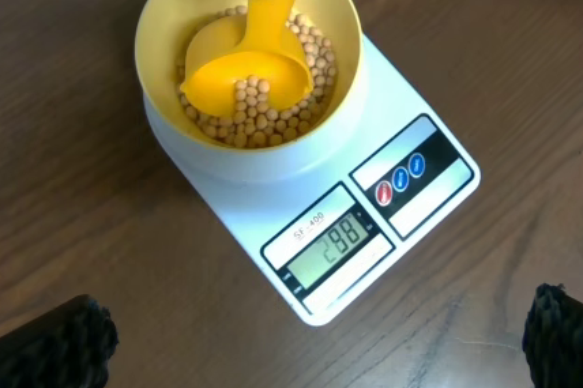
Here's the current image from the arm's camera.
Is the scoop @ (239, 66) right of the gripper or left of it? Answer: Left.
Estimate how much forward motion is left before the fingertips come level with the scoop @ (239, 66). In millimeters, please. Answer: 167 mm.
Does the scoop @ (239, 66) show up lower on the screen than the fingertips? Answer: No.
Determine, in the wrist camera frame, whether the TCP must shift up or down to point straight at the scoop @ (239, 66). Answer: Up.
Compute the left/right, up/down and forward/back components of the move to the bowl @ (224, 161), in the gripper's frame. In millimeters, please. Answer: Left: 50 mm, down: 29 mm and forward: 138 mm.
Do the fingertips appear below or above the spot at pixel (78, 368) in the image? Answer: Above.
